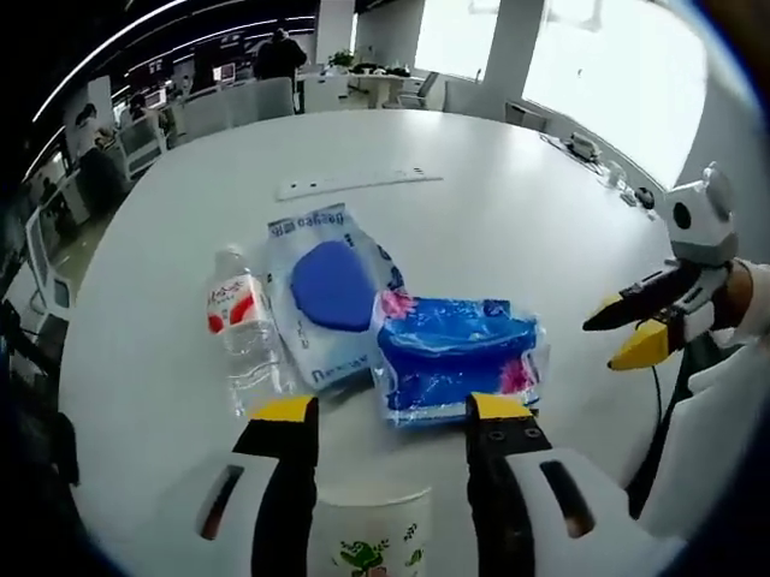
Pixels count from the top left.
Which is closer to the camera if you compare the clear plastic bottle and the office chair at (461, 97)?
Pretty sure it's the clear plastic bottle.
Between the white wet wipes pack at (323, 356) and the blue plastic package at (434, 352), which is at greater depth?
I'd go with the white wet wipes pack.
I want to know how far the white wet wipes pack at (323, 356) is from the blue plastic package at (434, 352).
That's roughly 3.6 inches.
